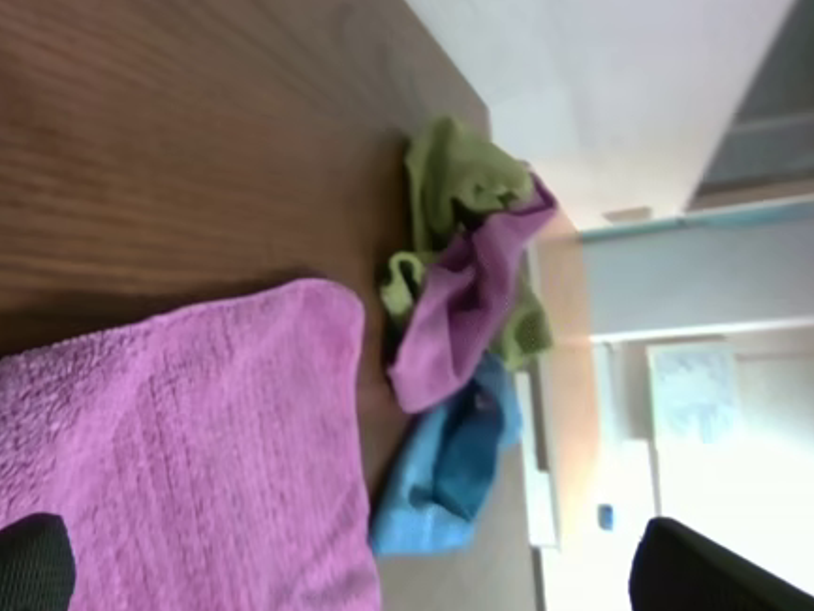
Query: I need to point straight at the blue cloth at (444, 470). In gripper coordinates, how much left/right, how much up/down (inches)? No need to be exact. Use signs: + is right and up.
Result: 3, -9
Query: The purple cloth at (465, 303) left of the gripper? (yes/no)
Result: No
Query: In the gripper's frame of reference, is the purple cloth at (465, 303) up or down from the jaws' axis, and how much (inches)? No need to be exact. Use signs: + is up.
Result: -5
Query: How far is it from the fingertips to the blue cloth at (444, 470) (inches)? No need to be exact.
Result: 16
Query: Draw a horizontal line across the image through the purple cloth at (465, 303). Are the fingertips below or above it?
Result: Below
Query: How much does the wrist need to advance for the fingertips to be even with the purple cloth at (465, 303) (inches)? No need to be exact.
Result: 15
